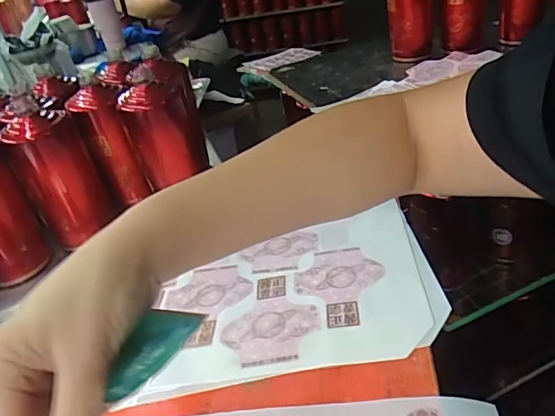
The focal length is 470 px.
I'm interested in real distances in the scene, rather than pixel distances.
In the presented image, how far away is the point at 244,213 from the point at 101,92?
384 millimetres

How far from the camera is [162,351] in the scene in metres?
0.254

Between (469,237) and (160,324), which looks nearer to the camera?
(160,324)

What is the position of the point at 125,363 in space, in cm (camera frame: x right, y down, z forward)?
(-7.9, 8.1, 26.4)

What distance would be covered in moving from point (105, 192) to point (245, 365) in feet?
1.122

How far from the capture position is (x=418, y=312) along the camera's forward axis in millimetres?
413

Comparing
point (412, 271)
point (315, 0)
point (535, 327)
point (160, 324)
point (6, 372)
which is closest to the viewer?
point (6, 372)

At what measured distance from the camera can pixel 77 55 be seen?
1.467m

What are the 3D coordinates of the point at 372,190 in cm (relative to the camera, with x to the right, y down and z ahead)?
(7.1, -1.3, 34.7)

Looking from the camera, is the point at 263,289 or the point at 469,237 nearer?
the point at 263,289

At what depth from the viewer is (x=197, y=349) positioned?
439 mm

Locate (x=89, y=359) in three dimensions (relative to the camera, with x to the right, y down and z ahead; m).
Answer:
(-0.093, 0.075, 0.251)

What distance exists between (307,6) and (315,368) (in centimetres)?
252.9

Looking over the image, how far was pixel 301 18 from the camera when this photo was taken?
2.637 meters

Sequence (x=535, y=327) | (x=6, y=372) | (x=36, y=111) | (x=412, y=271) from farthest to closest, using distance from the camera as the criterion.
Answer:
(x=535, y=327), (x=36, y=111), (x=412, y=271), (x=6, y=372)

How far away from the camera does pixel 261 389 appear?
15.32 inches

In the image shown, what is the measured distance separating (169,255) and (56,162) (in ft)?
1.197

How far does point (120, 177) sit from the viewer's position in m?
0.646

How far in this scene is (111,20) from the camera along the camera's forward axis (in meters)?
1.507

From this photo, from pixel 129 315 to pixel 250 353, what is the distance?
177 millimetres

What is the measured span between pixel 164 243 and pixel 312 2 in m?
2.570

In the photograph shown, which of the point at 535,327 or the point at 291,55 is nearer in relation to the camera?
the point at 535,327

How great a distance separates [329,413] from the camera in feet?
1.174
